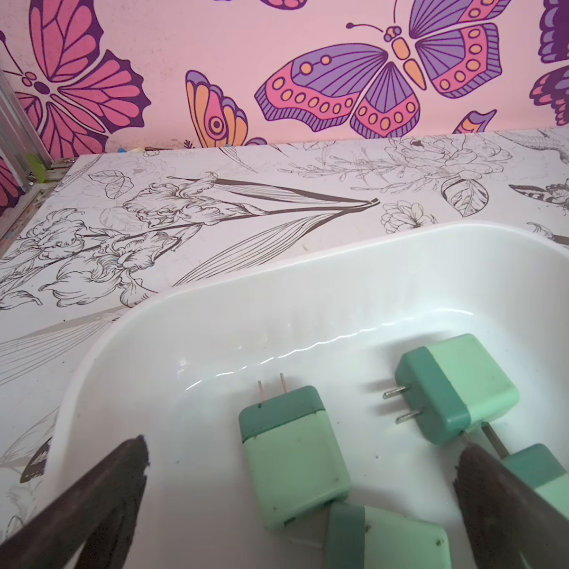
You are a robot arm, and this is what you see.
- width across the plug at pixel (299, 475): 1.6 in
